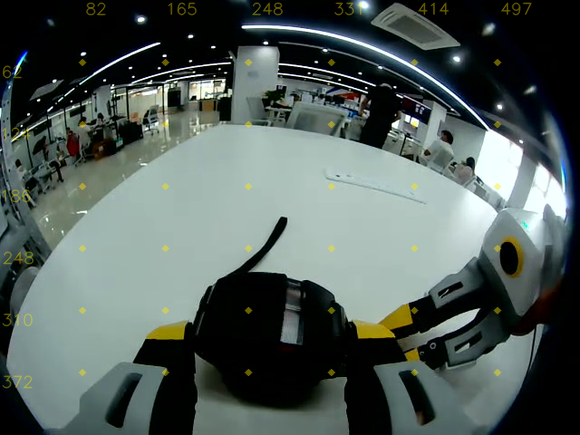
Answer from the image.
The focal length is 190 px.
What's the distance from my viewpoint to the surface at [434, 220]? About 33.9cm
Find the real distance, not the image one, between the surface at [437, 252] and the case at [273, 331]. About 33.0cm
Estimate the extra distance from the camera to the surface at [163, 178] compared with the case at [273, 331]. About 25.8cm
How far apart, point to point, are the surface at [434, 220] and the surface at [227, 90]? About 587.2cm
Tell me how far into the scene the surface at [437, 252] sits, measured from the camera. About 25.0cm
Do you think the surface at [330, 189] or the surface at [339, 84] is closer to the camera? The surface at [330, 189]
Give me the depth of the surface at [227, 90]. About 427.6cm
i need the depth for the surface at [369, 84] About 428.0cm
